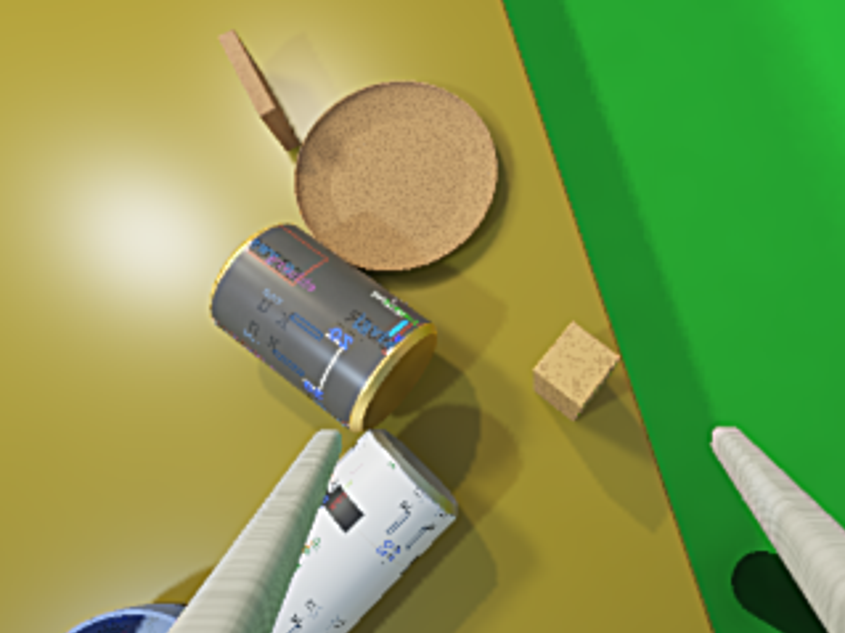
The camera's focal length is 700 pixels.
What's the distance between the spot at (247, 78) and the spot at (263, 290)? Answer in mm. 149
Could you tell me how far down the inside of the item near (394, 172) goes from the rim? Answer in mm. 12
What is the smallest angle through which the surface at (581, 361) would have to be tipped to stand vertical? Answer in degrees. 90
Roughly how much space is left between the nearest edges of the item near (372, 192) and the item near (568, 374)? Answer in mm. 91
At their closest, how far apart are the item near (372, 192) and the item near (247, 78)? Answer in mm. 8
